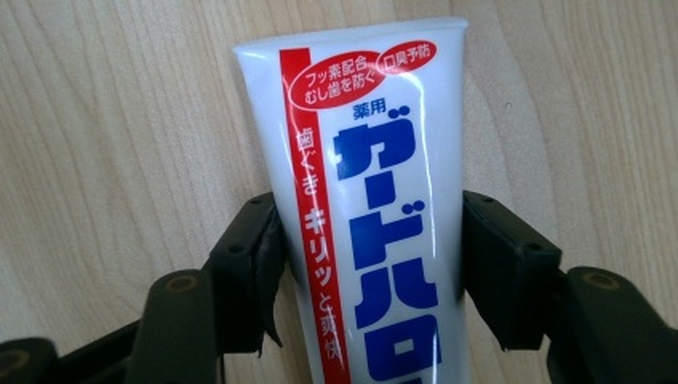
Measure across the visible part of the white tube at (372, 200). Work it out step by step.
Real size ≈ 4.2 cm
Endpoints: (276, 201), (462, 200)
Size in pixels = √((462 - 276)² + (201 - 200)²) = 186 px
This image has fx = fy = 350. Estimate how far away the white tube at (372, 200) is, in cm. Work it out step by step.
Depth = focal length × real size / size in pixels = 350 × 4.2 / 186 = 7.9 cm
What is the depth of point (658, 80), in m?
0.11
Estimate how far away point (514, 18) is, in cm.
10.2
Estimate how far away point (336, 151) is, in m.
0.07
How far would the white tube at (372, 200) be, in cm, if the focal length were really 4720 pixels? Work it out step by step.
Depth = focal length × real size / size in pixels = 4720 × 4.2 / 186 = 106.6 cm
